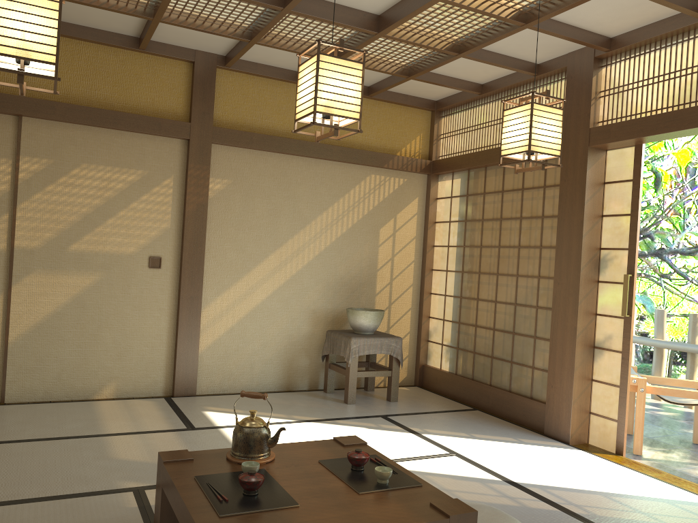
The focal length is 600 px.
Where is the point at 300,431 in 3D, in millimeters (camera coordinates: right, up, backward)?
(-349, -1235, -4390)

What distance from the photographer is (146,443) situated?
12.8 ft

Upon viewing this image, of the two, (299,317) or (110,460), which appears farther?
(299,317)

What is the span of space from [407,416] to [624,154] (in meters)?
2.65

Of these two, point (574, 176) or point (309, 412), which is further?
point (309, 412)

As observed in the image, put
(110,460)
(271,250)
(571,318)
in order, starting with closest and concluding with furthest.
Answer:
1. (110,460)
2. (571,318)
3. (271,250)

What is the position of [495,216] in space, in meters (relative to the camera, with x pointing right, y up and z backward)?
(1.34, 0.41, -5.52)

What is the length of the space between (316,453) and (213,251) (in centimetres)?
292

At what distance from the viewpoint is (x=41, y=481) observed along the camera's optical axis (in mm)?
3181

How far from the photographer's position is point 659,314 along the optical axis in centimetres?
695

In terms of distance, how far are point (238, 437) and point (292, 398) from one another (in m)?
2.77

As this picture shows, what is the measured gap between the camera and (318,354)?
19.3ft

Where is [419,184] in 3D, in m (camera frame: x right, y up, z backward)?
(0.74, 0.80, -6.34)

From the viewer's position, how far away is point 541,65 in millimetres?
4985

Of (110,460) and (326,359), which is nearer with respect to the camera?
(110,460)

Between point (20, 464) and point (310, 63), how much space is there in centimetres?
274

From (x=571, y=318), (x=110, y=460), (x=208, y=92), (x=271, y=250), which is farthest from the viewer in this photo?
(x=271, y=250)

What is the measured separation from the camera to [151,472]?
3.40 meters

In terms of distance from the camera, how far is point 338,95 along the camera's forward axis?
99.4 inches

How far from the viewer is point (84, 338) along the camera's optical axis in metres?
4.93

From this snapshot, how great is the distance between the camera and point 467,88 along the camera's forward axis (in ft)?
18.3

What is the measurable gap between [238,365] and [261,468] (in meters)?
2.98

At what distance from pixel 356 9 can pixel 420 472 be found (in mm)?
3130
